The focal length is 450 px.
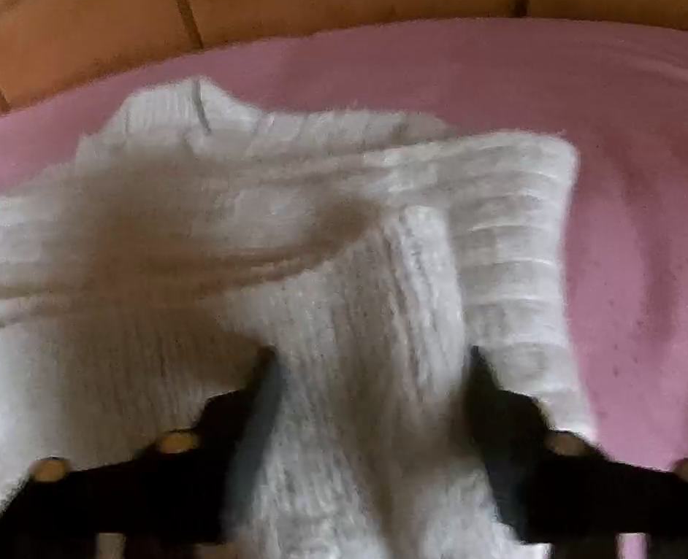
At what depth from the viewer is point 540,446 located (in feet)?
0.249

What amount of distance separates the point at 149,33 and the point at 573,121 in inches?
20.18

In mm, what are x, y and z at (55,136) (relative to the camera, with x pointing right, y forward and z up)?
(-329, 416, 155)

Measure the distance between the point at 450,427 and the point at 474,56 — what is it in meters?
0.357

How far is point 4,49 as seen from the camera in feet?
1.537

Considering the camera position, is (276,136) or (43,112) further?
(43,112)

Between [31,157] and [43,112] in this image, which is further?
[43,112]

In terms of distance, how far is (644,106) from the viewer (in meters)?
0.271

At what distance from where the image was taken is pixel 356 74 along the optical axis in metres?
0.361

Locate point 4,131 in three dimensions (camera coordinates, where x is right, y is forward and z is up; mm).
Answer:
(-487, 484, 198)

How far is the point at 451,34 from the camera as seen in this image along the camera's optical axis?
398mm

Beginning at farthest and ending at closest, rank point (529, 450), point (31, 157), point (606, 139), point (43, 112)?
point (43, 112)
point (31, 157)
point (606, 139)
point (529, 450)

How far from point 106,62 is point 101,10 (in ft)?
0.263

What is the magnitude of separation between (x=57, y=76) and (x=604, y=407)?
733mm

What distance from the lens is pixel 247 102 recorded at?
0.358 meters

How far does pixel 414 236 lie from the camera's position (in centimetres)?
13.3

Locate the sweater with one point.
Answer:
(193,286)

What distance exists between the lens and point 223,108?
27.1cm
